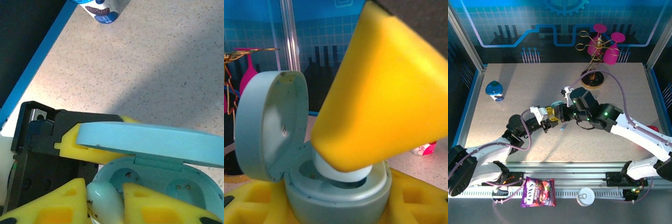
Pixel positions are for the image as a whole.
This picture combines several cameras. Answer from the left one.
the case near (177, 192) side-to-side offset from the gripper axis ... 2.9 cm to the right
finger-to-pale mint-blue earbud near (112, 206) gap ... 1.3 cm
viewer distance to the case near (177, 192) ... 9.3 cm
